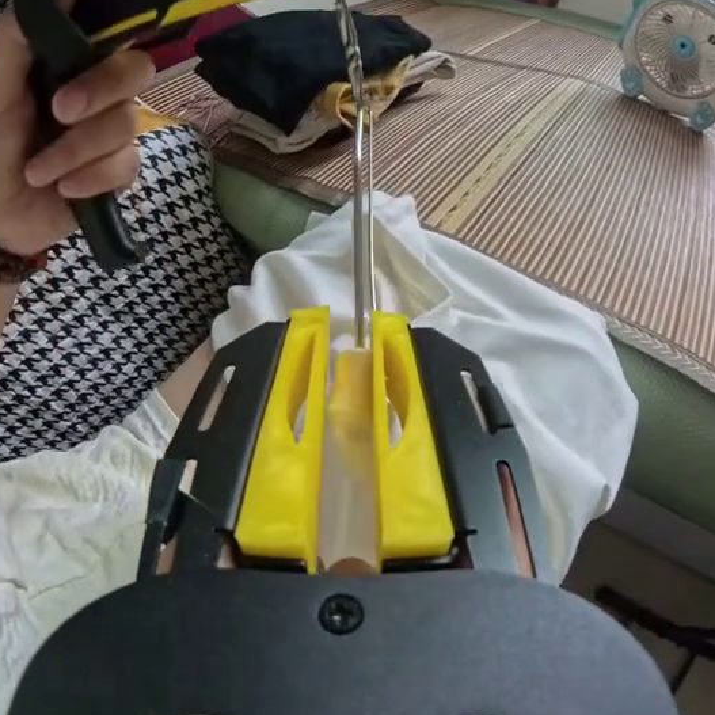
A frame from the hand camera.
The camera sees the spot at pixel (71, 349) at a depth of 537 mm.
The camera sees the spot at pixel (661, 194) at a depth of 477 mm.
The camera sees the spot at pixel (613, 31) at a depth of 1005 mm.
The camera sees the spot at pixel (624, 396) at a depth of 279 mm.
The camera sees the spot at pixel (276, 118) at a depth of 525 mm.
